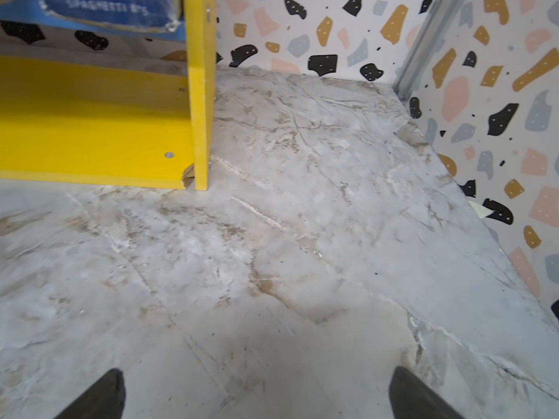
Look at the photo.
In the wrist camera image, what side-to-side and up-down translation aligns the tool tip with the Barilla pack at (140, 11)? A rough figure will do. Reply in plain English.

Needs 60 millimeters to the left and 119 millimeters up to point at the Barilla pack.

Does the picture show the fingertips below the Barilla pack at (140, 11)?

Yes.

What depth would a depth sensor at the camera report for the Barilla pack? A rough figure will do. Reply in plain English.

Its depth is about 140 millimeters.

